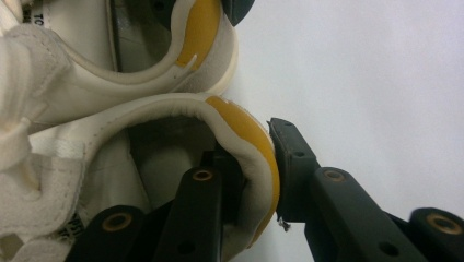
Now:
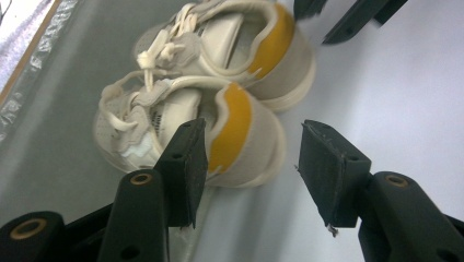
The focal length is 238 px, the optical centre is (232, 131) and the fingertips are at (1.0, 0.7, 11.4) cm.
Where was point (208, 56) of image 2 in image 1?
[87, 61]
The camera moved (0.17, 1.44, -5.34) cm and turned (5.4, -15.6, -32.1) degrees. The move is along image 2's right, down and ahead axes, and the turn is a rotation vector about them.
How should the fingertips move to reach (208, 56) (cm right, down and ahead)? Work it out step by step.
Same point in image 1: (87, 61)
Lens distortion: small
With the camera's turn undone = (87, 61) rotated by (-5.4, 15.6, 32.1) degrees = (209, 48)
Parallax in y = 48 − 56 = -8 px, too small to triangulate
Estimated depth ≈ 14.9 cm
Right of the camera = (x − centre x) × depth ÷ focal length = (208 − 232) × 14.9 ÷ 238 = -1.5 cm
Down from the camera = (y − centre y) × depth ÷ focal length = (56 − 131) × 14.9 ÷ 238 = -4.7 cm
Offset = (right, down, depth) − fingertips = (-1.5, -4.7, 14.9) − (1.0, 0.7, 11.4) = (-2.5, -5.4, 3.5) cm
Between the fingers? no
